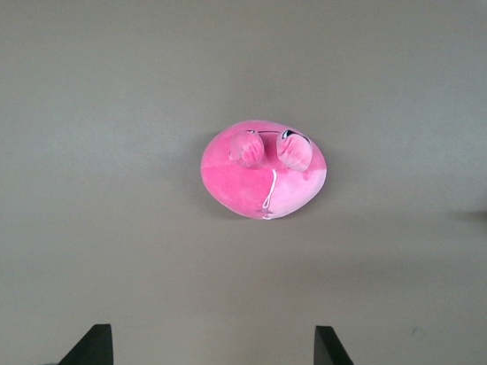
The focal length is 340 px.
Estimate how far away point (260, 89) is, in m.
0.590
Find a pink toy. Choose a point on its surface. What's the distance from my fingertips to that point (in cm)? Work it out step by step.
Where the fingertips would meet: pixel (213, 346), depth ≈ 16.4 cm
Pink toy: pixel (262, 168), depth ≈ 46.6 cm
Ahead = object depth − fingertip depth = 46.6 − 16.4 = 30.2 cm
Right of the fingertips ≈ 4.8 cm
Down from the fingertips ≈ -12.7 cm
Total distance = √(ahead² + right² + down²) = √(30.2² + 4.8² + (-12.7)²) = 33.1 cm
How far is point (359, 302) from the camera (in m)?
0.627
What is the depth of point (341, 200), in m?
0.608
